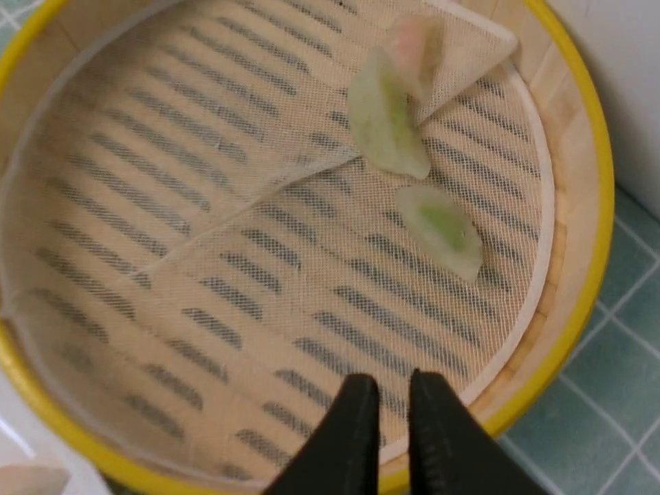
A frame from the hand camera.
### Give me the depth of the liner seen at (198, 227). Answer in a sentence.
The scene depth at the liner seen at (198, 227) is 28.2 cm.

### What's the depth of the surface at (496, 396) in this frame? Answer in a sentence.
The depth of the surface at (496, 396) is 23.4 cm.

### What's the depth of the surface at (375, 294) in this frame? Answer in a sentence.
The surface at (375, 294) is at a depth of 26.8 cm.

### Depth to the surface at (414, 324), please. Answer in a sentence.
Along the camera's viewing axis, the surface at (414, 324) is 26.3 cm out.

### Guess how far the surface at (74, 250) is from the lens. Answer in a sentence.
The surface at (74, 250) is at a depth of 27.5 cm.

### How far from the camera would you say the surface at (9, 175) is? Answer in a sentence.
The camera sees the surface at (9, 175) at a depth of 27.5 cm.

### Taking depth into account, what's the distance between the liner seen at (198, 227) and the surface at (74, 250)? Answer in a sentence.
The segment joining the liner seen at (198, 227) and the surface at (74, 250) has a length of 5.2 cm.

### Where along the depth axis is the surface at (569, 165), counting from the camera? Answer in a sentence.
The camera is separated from the surface at (569, 165) by 27.1 cm.

